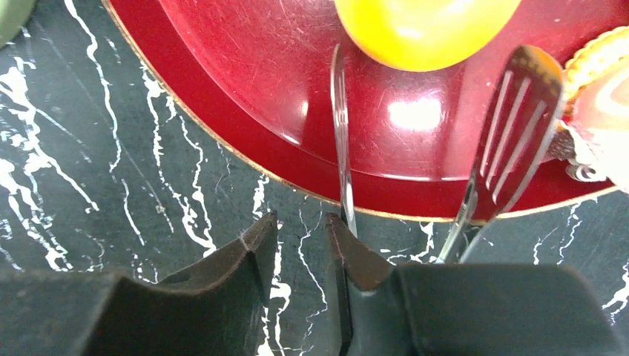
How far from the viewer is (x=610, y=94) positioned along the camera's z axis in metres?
0.117

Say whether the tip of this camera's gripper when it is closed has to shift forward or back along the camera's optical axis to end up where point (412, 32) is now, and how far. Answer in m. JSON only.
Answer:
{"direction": "back", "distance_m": 0.038}

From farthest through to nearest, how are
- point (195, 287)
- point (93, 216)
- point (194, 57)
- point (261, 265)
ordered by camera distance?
point (93, 216), point (194, 57), point (261, 265), point (195, 287)

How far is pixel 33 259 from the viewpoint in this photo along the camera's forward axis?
0.258m

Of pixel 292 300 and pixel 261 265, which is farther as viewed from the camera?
pixel 292 300

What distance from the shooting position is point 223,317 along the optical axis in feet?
0.203

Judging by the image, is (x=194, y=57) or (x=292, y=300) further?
(x=292, y=300)

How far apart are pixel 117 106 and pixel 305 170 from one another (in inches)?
4.60

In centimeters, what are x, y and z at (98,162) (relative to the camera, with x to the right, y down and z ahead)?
(-13.9, -1.2, 20.5)

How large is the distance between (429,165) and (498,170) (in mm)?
37

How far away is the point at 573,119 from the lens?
0.123 m

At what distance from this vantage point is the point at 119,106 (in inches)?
7.25

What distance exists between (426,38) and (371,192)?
8.0 centimetres

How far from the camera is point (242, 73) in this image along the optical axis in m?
0.162

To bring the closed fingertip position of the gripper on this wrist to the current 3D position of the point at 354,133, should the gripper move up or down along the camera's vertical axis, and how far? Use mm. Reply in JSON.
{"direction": "up", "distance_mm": 42}

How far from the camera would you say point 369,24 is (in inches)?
4.47

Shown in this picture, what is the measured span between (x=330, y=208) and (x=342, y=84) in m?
0.075

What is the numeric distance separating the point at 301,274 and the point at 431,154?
0.121 m

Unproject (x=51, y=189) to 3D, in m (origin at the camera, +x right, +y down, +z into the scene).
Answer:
(-0.183, 0.006, 0.221)

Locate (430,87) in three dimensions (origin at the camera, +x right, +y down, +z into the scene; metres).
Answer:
(0.055, -0.045, 0.154)

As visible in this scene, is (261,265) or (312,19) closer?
(261,265)

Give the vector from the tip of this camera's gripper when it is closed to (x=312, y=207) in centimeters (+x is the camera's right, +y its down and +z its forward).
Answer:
(0.6, -0.2, 4.9)

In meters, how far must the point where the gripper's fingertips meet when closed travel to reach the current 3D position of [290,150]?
0.042

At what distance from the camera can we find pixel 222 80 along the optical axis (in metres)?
0.164

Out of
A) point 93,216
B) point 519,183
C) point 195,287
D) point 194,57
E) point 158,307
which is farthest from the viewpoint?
point 93,216

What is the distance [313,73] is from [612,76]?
0.399 ft

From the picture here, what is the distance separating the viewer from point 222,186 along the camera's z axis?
0.200m
